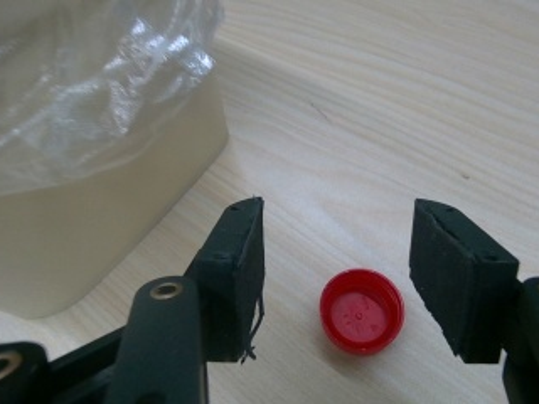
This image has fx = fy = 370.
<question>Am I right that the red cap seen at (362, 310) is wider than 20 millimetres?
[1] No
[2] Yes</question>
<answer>[2]</answer>
